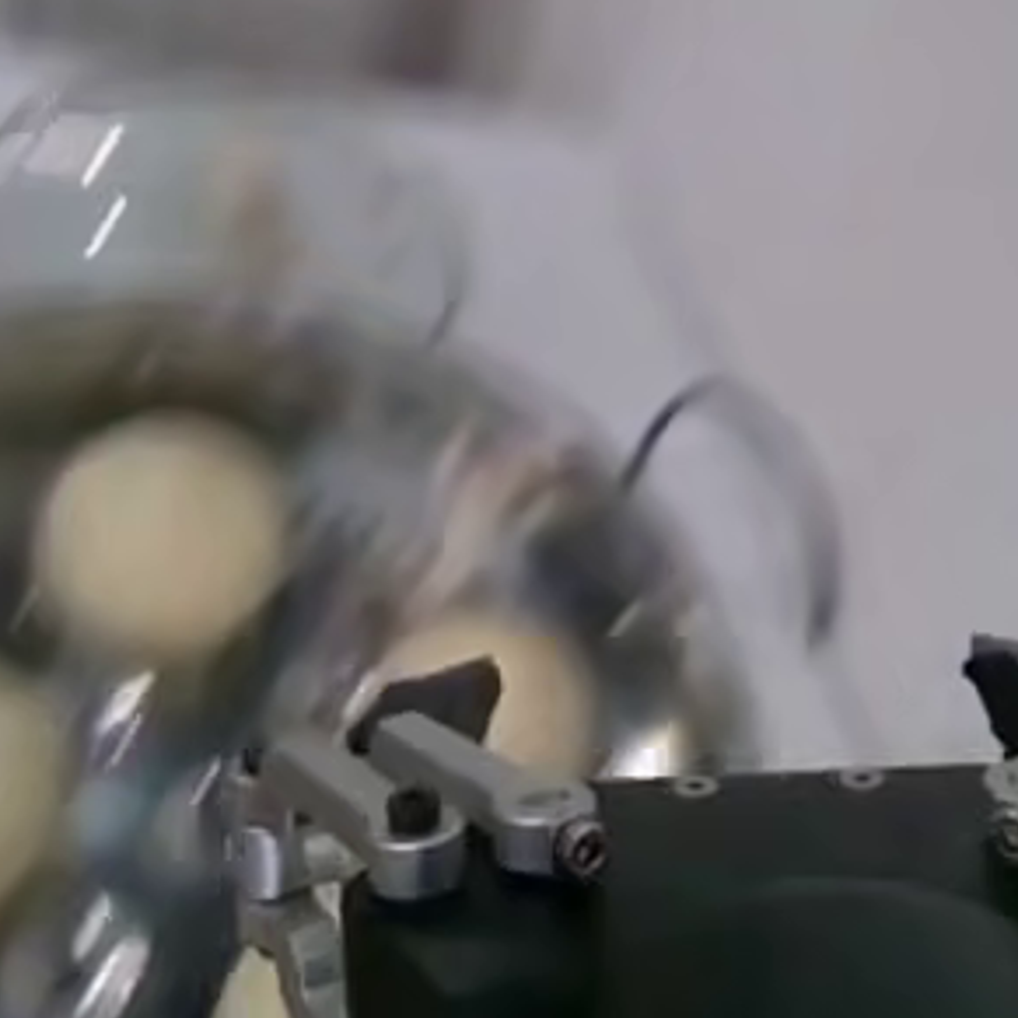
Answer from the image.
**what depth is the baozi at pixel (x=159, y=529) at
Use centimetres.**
36.4

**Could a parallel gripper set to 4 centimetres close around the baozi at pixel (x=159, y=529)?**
Nope.

